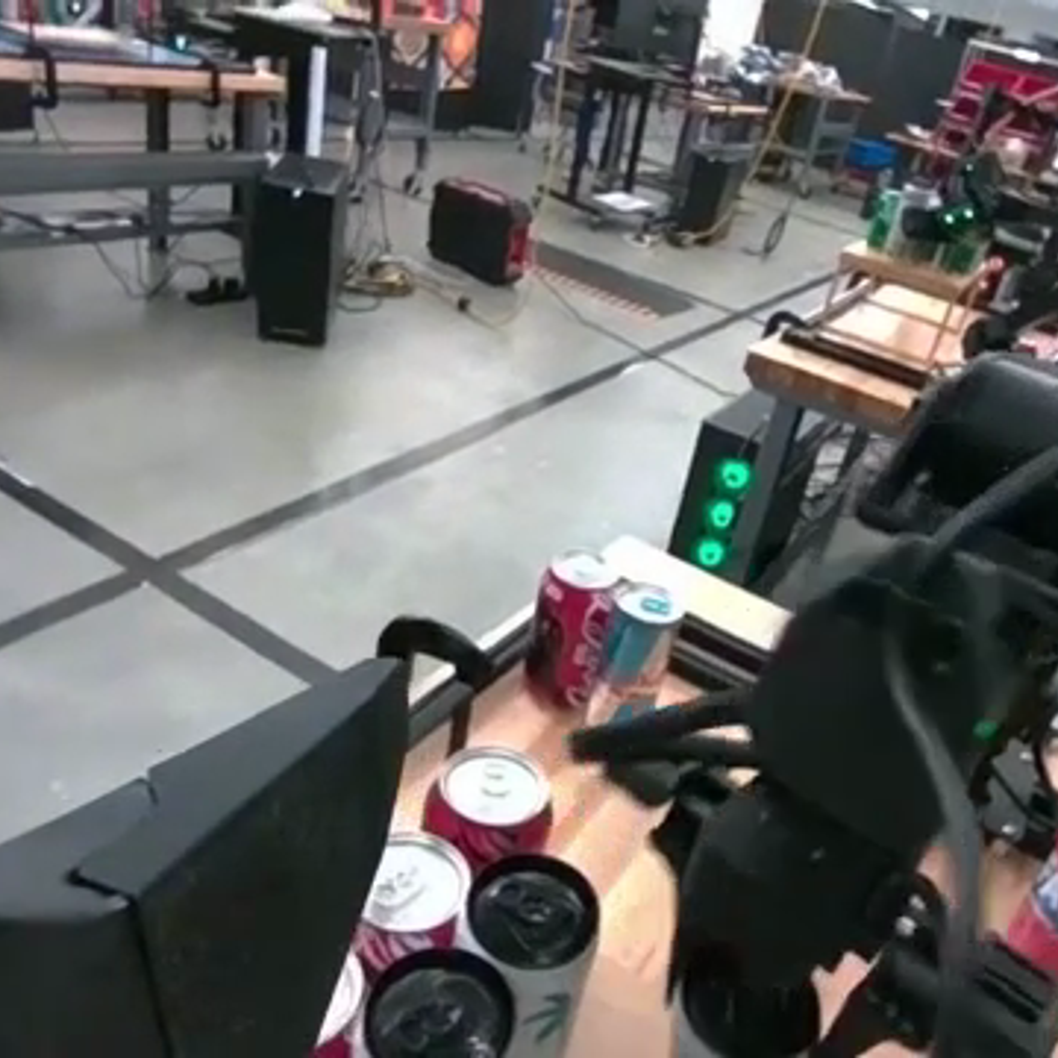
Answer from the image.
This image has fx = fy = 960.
will need to grip the black lid at (530, 897), how wide is it
(in centimeters)
Answer:
Maybe 5.2cm.
What distance is the black lid at (530, 897) from the camera at, in centimeters?
Answer:
About 38.4cm.
